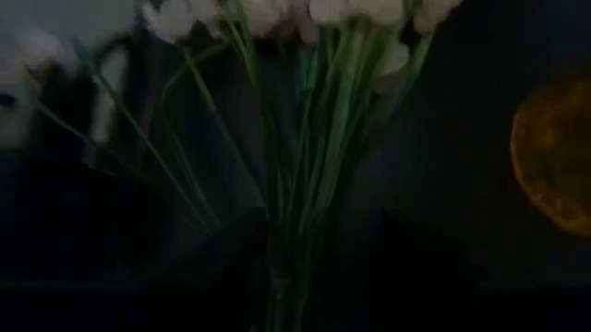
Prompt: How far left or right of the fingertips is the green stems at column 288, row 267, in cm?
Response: left by 1.4 centimetres

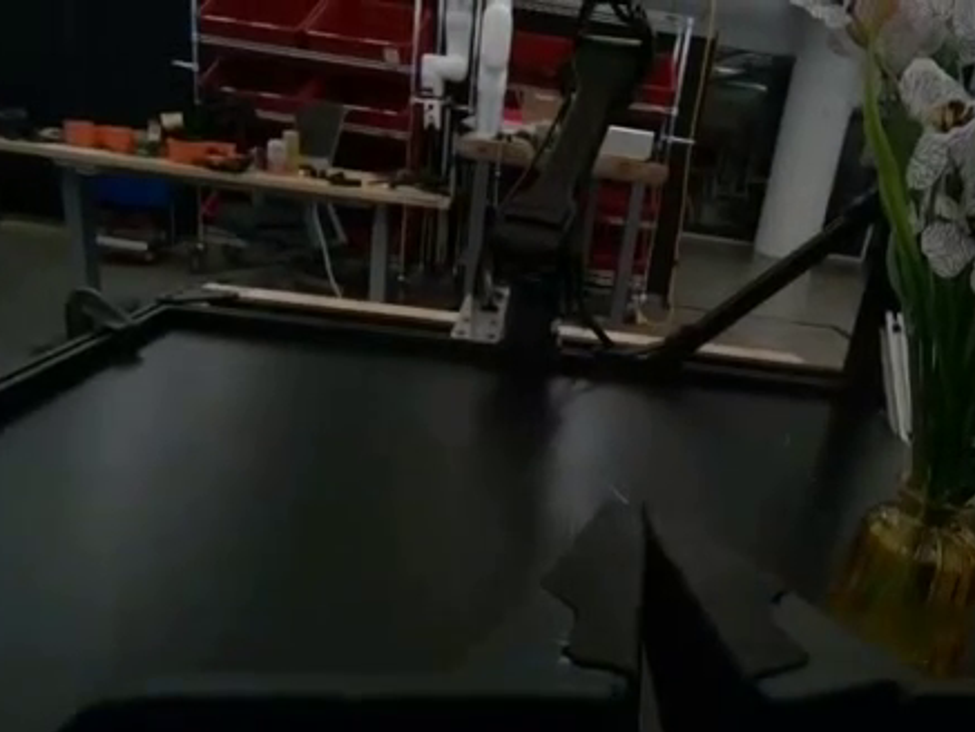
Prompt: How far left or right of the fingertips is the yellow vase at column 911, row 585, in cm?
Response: right by 13.2 centimetres

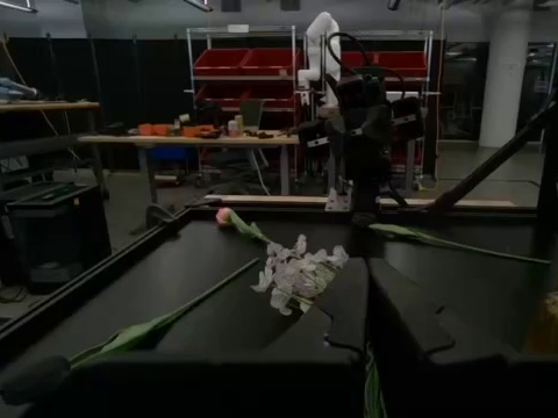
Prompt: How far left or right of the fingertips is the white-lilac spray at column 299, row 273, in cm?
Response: left by 5.3 centimetres

